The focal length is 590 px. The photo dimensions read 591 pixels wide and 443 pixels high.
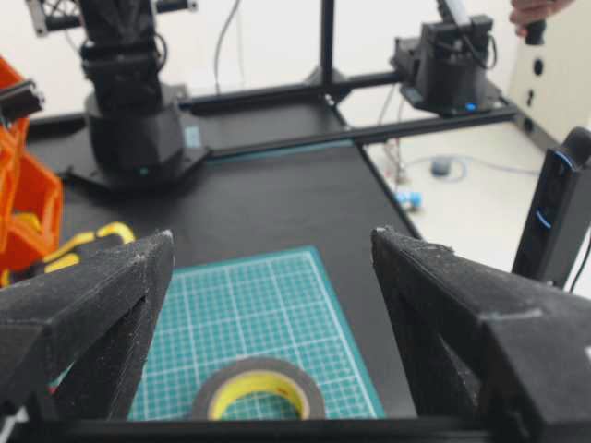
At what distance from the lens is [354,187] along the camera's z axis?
0.797m

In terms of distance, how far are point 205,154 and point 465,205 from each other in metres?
1.414

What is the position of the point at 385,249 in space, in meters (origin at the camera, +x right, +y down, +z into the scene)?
(0.025, 0.008, 0.147)

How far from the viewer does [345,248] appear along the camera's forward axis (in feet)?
2.297

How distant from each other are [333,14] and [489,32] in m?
0.239

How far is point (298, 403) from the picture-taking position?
52.1cm

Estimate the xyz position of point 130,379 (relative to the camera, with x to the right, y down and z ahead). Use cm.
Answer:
(-3.5, 3.7, 13.5)

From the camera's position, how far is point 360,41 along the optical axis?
2.067 m

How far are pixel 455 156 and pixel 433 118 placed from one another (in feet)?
4.597

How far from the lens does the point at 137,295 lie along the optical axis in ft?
0.452

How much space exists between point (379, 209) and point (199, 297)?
264mm

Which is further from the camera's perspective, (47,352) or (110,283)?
(110,283)

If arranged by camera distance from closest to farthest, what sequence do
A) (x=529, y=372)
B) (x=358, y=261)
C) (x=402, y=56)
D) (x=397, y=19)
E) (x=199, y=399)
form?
(x=529, y=372)
(x=199, y=399)
(x=358, y=261)
(x=402, y=56)
(x=397, y=19)

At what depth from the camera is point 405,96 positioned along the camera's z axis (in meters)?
0.961

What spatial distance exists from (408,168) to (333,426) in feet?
7.153

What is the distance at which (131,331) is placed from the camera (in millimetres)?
138

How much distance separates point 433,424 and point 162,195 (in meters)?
0.728

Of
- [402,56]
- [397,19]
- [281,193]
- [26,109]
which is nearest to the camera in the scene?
[26,109]

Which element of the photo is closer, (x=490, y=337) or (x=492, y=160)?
(x=490, y=337)

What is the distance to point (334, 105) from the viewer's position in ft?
3.199

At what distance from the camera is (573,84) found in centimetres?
205.5

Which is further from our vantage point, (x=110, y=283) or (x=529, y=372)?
(x=110, y=283)

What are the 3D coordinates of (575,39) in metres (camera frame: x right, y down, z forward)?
(1.001, -0.614, 2.006)
